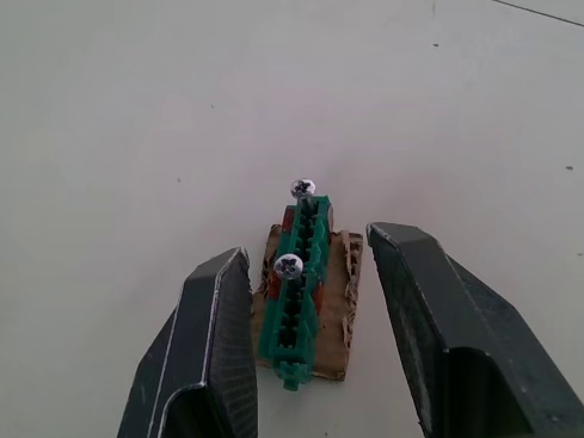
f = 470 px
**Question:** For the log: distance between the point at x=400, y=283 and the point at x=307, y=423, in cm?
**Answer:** 4.1 centimeters

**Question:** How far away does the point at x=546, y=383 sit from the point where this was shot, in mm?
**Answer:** 57 millimeters

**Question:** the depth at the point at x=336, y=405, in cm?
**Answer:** 9.9 centimeters

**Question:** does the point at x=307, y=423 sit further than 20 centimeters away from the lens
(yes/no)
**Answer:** No

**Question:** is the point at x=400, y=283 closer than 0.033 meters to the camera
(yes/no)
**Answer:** No

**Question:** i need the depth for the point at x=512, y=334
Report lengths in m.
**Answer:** 0.062 meters

